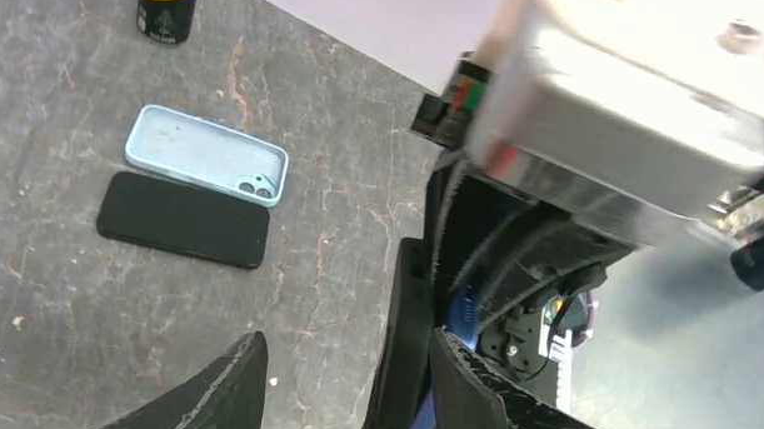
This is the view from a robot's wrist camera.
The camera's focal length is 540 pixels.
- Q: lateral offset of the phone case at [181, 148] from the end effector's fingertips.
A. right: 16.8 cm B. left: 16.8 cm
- B.
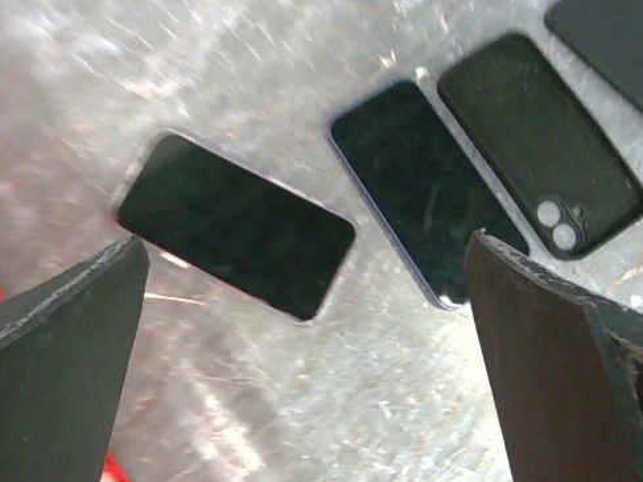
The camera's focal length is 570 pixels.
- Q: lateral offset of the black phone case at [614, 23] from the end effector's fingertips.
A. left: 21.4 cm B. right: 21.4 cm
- B.
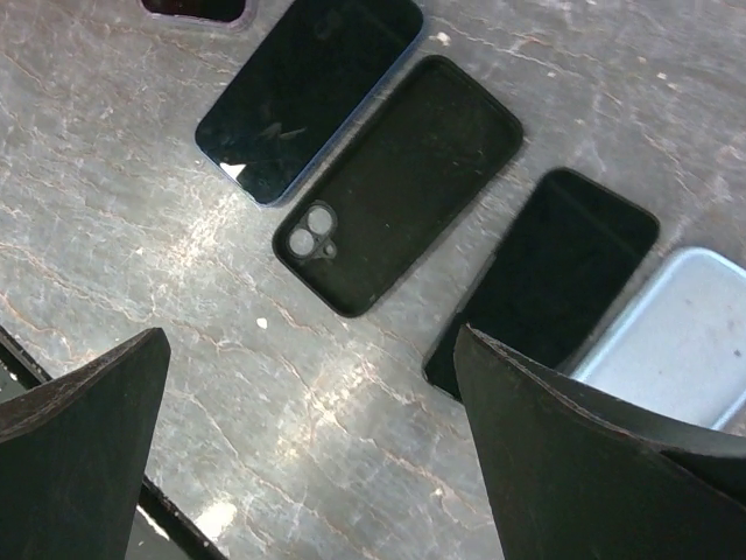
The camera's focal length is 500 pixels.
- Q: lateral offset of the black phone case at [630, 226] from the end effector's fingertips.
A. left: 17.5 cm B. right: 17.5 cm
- B.
